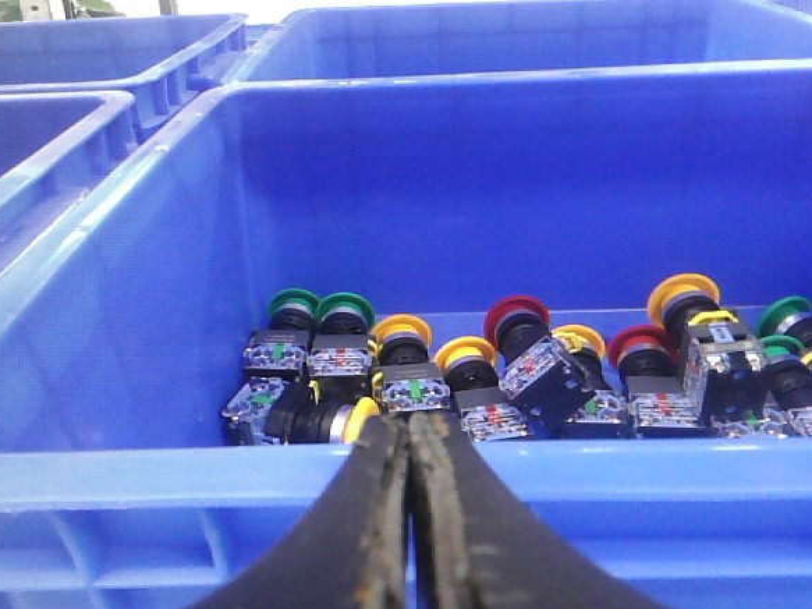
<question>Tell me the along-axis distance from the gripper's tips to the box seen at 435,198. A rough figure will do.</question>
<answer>32cm</answer>
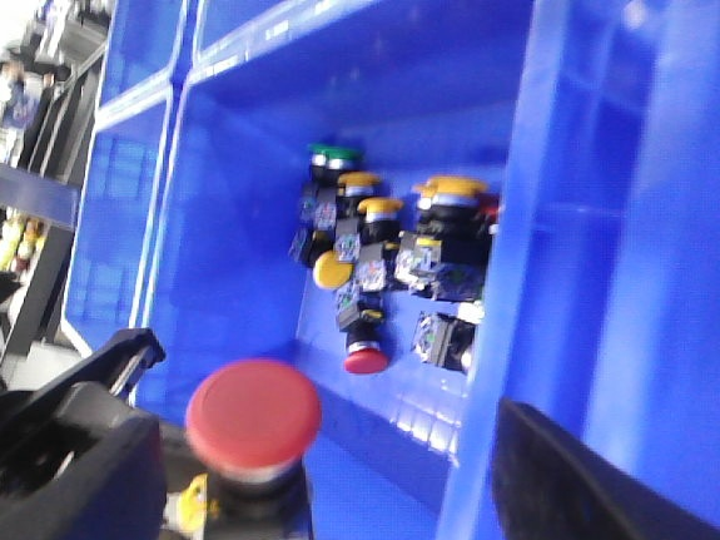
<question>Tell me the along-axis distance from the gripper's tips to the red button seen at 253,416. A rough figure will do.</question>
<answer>5cm</answer>
